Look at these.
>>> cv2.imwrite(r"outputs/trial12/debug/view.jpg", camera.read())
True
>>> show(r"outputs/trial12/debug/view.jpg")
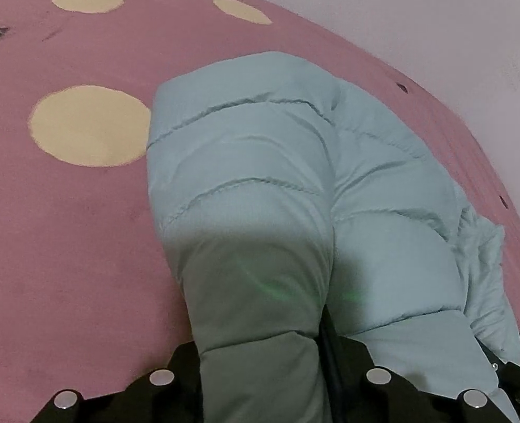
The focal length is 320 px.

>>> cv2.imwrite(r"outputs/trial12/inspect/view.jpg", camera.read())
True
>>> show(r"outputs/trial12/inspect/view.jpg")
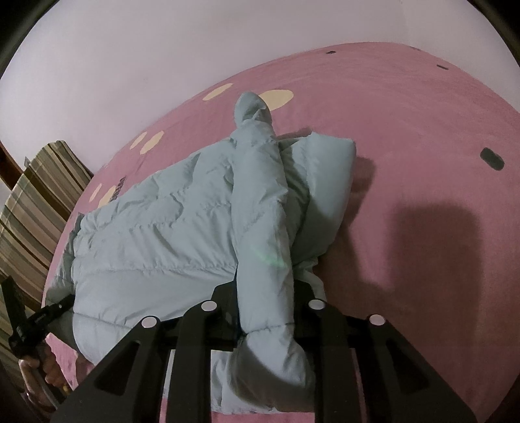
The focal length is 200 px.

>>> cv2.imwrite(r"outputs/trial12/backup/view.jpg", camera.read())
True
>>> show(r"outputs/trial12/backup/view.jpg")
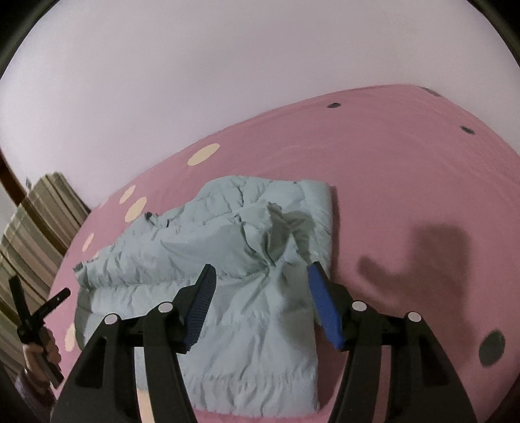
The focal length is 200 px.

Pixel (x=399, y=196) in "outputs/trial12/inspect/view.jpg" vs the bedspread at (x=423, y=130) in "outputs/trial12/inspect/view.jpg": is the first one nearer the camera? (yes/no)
Yes.
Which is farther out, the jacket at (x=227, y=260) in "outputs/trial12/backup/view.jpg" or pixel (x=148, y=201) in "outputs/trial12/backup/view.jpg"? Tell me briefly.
It would be pixel (x=148, y=201) in "outputs/trial12/backup/view.jpg".
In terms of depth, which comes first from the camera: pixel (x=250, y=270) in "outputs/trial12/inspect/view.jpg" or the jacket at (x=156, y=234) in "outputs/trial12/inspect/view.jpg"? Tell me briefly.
Pixel (x=250, y=270) in "outputs/trial12/inspect/view.jpg" is nearer.
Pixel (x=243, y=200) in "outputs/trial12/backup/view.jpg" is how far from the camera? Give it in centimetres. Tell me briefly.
It's roughly 29.4 cm from the lens.
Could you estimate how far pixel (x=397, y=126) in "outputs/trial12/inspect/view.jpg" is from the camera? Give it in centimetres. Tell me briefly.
Approximately 17.2 cm.
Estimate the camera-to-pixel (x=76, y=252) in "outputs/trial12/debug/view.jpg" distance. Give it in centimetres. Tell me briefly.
It's roughly 15.7 cm from the lens.
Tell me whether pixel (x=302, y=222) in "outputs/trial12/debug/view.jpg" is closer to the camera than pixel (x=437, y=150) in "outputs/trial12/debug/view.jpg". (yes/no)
Yes.
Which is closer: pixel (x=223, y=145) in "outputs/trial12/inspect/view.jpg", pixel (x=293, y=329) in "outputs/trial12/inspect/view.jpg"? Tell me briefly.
Should be pixel (x=293, y=329) in "outputs/trial12/inspect/view.jpg".
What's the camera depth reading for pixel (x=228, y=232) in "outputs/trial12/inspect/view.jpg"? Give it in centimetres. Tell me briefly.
It's about 15.7 cm away.
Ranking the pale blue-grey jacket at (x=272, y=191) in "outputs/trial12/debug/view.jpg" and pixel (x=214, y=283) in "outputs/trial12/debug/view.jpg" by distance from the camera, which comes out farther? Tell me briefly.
the pale blue-grey jacket at (x=272, y=191) in "outputs/trial12/debug/view.jpg"
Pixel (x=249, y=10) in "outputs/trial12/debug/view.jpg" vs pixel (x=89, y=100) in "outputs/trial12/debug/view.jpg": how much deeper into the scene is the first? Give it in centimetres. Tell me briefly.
27.5 cm, approximately.
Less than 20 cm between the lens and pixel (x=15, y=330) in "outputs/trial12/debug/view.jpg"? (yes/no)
Yes.
